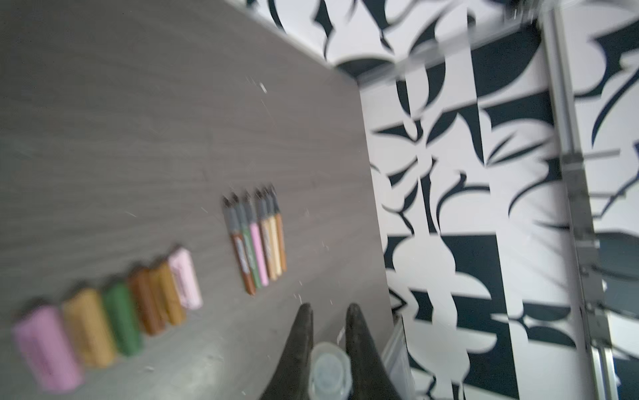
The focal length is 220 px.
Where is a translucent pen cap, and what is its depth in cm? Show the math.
Position in the image: (328, 370)
Edges: (309, 370), (350, 370)
Size in the image = 350 - 309 = 41 px
Real size ≈ 1.1 cm
Depth = focal length * real size / size in the image = 220 * 1.1 / 41 = 5.9 cm
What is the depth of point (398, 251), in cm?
73.6
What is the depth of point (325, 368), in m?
0.064
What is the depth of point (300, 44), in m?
0.470
